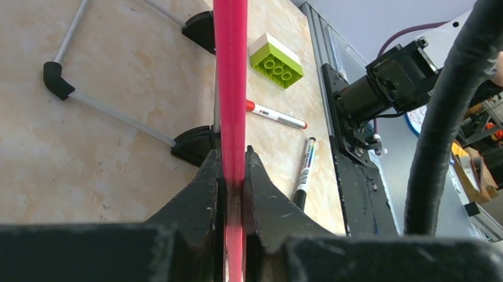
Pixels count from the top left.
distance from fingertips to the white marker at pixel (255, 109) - 23.5 centimetres
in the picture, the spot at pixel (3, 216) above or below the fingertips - below
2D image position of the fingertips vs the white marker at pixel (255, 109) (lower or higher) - lower
